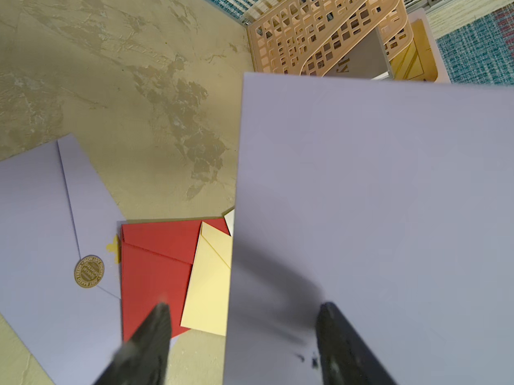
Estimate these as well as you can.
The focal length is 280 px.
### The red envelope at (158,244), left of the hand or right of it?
For the red envelope at (158,244), it's left.

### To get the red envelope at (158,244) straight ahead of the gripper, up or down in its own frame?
In the end effector's frame, the vertical direction toward the red envelope at (158,244) is down.

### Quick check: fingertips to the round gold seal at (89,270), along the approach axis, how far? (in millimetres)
About 111 millimetres along the axis.

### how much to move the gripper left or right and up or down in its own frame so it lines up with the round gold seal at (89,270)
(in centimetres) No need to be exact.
It's 14 centimetres left and 10 centimetres down in the gripper's frame.

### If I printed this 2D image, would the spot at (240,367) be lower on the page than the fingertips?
Yes.

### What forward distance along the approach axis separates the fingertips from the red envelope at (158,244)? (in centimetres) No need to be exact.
I'd say 16 centimetres.

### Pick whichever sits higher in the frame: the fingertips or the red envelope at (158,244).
The red envelope at (158,244) is higher in the frame.

